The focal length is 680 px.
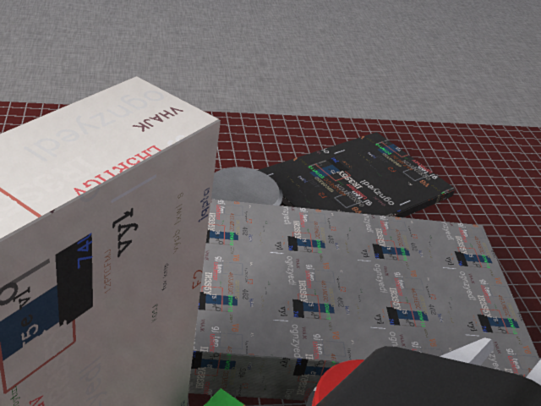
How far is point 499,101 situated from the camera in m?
2.702

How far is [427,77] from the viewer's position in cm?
278.2

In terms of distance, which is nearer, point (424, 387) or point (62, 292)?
point (424, 387)

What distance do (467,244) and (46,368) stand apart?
46.7 cm

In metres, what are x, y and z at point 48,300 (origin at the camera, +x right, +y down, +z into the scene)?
(-0.095, 0.042, 0.293)

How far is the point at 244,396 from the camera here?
0.557 m

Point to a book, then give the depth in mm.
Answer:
(359, 179), 809 mm

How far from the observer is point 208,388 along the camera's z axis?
0.549m

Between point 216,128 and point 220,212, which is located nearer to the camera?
point 216,128

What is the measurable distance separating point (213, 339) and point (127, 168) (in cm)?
26.5

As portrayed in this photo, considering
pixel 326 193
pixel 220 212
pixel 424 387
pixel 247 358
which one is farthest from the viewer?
pixel 326 193

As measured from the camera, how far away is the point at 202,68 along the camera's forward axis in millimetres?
2555

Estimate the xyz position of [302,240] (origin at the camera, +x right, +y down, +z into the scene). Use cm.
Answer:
(3.0, 3.5, 64.3)

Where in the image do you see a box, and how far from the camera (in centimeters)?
(341, 297), 59.1 centimeters

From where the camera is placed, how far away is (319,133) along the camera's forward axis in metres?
0.901

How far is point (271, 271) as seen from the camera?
0.603m

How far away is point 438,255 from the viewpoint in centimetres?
65.5

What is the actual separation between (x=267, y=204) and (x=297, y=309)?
163 mm

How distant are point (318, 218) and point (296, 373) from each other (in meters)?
0.179
